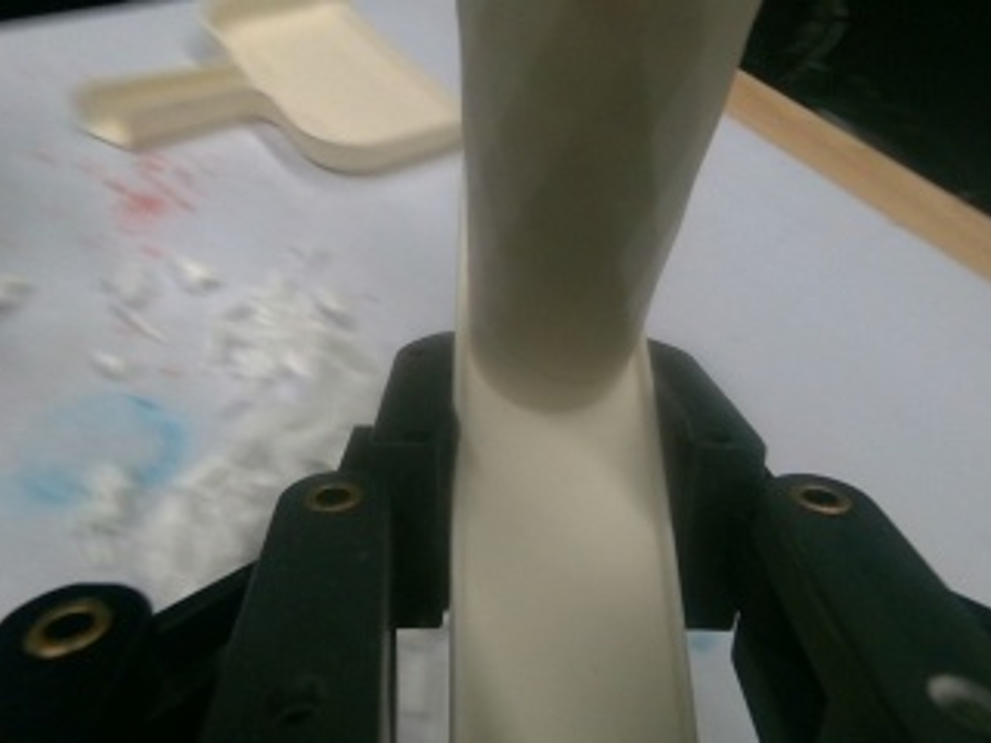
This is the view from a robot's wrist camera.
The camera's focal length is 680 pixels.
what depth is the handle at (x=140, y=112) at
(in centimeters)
31.8 cm.
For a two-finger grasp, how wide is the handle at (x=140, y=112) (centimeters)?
3.5 cm.
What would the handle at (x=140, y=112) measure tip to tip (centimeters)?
8.5 cm.
